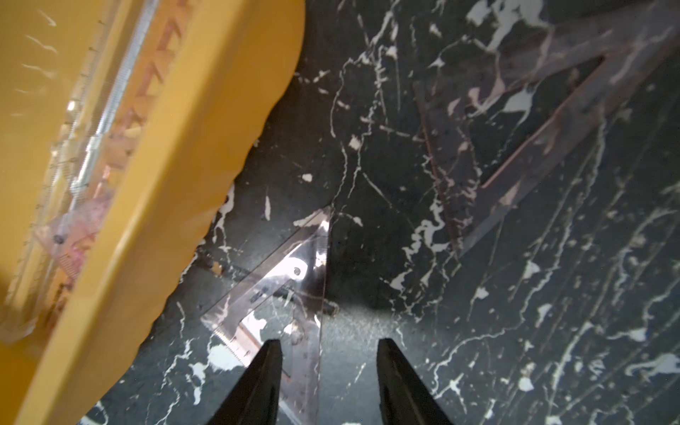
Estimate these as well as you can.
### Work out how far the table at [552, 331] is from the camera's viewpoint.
Approximately 11.0 centimeters.

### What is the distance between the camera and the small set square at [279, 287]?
Approximately 11.7 centimeters.

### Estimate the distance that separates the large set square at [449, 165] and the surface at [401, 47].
Approximately 4.8 centimeters.

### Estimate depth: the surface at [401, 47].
Approximately 9.3 centimeters.

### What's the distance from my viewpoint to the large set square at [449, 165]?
Approximately 10.0 centimeters.

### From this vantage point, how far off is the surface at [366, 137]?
Approximately 10.2 centimeters.

